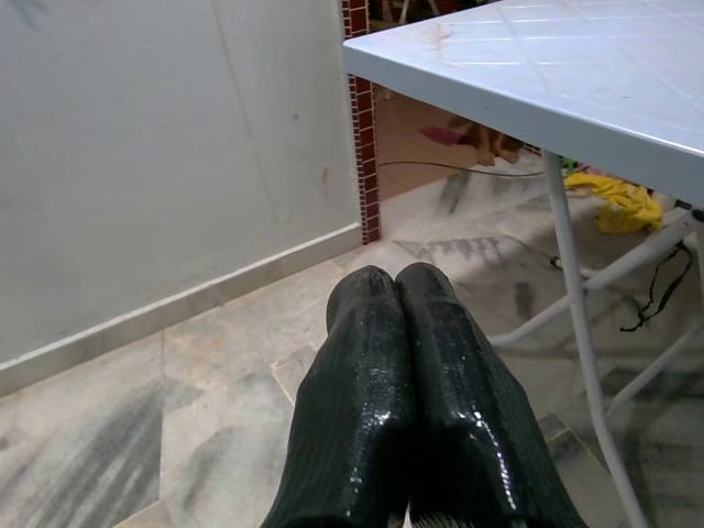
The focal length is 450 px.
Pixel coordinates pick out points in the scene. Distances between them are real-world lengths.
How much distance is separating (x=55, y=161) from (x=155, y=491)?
0.699 m

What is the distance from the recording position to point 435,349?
2.64 inches

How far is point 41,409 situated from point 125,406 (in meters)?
0.208

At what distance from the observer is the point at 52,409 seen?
1.056 metres

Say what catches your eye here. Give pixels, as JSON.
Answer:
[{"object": "thin black cable", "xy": [442, 165]}]

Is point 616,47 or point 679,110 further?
point 616,47

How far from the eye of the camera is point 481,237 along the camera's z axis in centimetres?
140.2

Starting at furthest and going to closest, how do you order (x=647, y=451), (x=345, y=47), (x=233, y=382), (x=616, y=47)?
(x=233, y=382)
(x=647, y=451)
(x=345, y=47)
(x=616, y=47)

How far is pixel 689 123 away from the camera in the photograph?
363 millimetres

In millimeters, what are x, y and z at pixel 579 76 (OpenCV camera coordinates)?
(247, -190, 472)

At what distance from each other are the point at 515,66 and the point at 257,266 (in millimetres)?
920

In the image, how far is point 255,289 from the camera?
4.315ft

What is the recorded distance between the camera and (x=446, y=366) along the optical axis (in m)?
0.064

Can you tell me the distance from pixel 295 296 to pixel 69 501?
674 millimetres

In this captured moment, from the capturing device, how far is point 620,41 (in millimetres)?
559

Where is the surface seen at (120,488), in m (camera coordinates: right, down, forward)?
(-0.458, 0.473, 0.897)

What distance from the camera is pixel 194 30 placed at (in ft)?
3.011

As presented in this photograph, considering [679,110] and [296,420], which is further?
[679,110]
